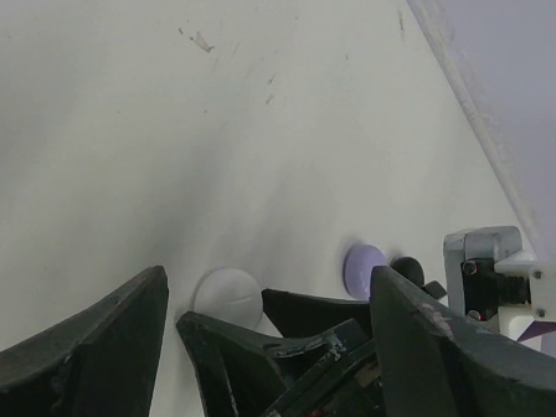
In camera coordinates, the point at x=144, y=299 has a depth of 0.119 metres.
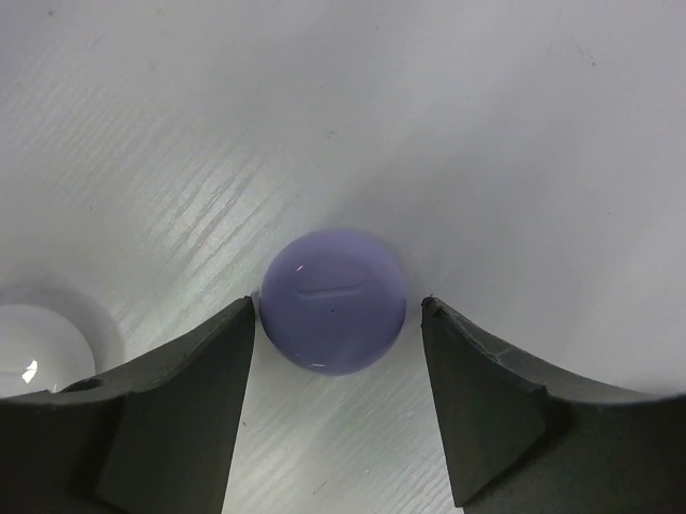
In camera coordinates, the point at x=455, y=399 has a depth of 0.109 metres.
